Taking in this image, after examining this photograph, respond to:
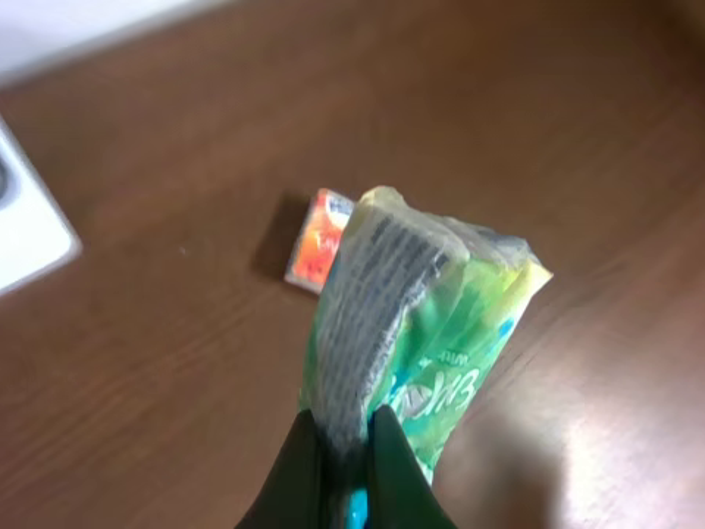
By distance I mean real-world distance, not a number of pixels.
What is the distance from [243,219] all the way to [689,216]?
0.479 metres

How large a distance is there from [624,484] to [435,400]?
0.395 m

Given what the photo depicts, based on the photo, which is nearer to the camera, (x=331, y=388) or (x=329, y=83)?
(x=331, y=388)

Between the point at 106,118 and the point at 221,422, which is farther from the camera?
the point at 106,118

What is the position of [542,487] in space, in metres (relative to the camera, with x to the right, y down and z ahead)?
(0.154, 0.180, 0.383)

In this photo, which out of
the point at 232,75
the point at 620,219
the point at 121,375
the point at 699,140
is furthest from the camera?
the point at 699,140

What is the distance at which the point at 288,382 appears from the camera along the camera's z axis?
1.131 ft

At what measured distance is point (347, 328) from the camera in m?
0.088

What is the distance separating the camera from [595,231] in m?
0.471

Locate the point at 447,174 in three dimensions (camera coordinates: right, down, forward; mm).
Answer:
(86, -82, 435)

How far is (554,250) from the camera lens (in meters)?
0.449

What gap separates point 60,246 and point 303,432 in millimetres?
300

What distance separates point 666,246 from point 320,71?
39.4cm

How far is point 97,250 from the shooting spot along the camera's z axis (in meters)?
0.330

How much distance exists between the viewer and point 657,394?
441 mm

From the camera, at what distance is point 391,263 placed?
0.087m

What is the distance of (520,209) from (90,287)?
36.6 cm

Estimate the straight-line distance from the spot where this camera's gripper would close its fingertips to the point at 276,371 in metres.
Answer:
0.259

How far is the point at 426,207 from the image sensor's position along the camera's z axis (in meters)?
0.418

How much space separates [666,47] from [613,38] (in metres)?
0.085

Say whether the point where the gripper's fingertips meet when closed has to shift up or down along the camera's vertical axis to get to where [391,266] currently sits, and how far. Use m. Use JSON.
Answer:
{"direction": "up", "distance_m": 0.034}

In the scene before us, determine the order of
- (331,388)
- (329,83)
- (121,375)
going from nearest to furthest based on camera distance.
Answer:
(331,388)
(121,375)
(329,83)

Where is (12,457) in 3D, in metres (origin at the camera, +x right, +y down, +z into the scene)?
(-0.206, 0.117, 0.285)

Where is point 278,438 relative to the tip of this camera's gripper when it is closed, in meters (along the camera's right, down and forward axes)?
(-0.051, 0.088, 0.238)

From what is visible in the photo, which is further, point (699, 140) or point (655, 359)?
point (699, 140)

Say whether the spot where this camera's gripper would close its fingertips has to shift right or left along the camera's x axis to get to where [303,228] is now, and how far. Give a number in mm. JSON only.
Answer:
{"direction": "left", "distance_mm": 35}

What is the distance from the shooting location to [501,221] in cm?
43.9
